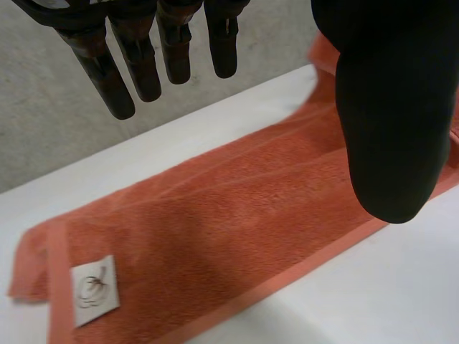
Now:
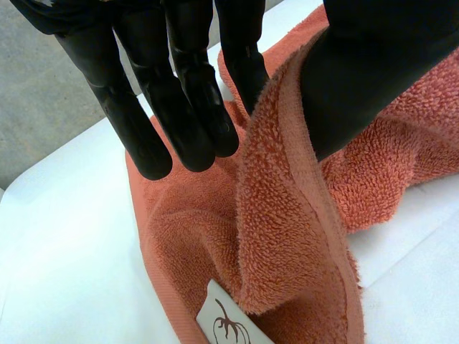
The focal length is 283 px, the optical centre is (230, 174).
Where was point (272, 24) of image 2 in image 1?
[156, 139]
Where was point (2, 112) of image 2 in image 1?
out of view
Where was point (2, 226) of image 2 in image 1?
out of view
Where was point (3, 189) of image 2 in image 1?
out of view
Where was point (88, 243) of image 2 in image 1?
out of view
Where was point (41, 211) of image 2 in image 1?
out of view
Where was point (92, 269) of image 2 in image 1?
out of view
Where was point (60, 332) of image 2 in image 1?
out of view
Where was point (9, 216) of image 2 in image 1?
out of view
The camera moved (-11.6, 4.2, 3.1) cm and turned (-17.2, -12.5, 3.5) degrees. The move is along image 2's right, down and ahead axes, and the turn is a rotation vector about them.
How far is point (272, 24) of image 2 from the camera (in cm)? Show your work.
Match in image 1: (156, 139)
Lens distortion: small
Corrected for the turn = (156, 139) rotated by (17.2, 12.5, -3.5) degrees = (212, 52)
Disparity in x = 212 - 272 = -60 px
Pixels from centre = 212 - 230 = -18 px
Depth = (focal length × move right - pixels from centre × move ahead) / disparity = (283 × (-11.6) - (-18) × 3.1) / (-60) = (-3282.8 - (-55.8)) / (-60) = -3227 / (-60) = 53.8 cm
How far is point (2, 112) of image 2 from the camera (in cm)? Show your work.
Match in image 1: out of view, so can't triangulate
Depth by eye ≈ 48.7 cm
